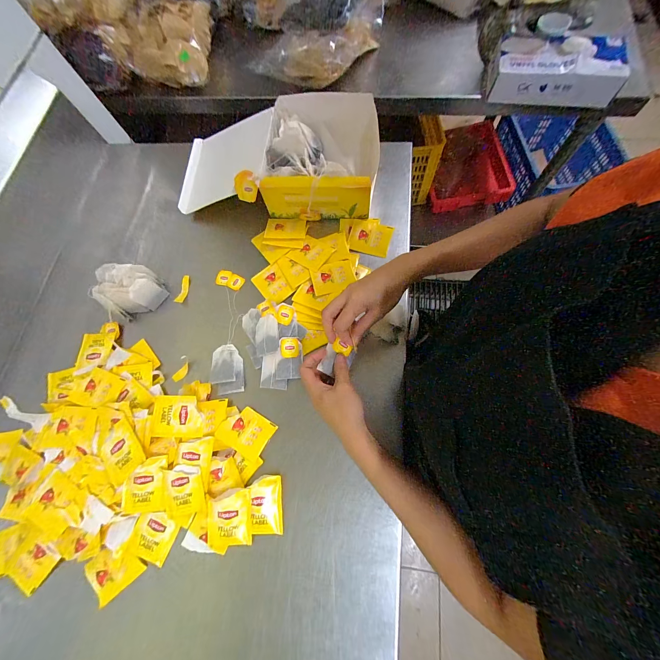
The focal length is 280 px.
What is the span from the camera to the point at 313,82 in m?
0.680

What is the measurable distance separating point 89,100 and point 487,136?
52.91 inches

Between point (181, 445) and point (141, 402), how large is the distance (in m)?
0.096

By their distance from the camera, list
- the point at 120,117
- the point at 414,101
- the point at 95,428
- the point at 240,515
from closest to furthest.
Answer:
1. the point at 240,515
2. the point at 95,428
3. the point at 414,101
4. the point at 120,117

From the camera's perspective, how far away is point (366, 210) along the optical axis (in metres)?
0.487

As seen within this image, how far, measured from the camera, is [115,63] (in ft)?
2.271

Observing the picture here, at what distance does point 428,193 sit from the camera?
4.400 feet

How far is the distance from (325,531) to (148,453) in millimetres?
263

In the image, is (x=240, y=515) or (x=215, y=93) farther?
(x=215, y=93)

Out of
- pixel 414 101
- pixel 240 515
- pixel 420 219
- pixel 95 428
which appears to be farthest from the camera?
pixel 420 219

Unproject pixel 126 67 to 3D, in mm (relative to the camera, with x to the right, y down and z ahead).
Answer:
(-504, -652, 694)

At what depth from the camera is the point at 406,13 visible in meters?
0.734

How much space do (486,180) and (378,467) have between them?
57.12 inches

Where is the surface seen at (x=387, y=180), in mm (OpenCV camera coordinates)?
(110, -286, 533)

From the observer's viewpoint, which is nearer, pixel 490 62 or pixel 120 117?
pixel 490 62

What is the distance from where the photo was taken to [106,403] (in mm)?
411

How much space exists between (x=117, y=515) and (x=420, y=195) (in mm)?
1512

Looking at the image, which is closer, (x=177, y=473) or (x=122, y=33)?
(x=177, y=473)

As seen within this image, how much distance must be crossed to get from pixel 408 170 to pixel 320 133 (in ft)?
0.612

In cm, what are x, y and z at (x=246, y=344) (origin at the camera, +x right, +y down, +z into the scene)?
(-13.3, 2.3, 44.7)

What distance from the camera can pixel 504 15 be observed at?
0.649 meters

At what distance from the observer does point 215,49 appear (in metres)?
0.777

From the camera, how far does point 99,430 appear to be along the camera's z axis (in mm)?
403
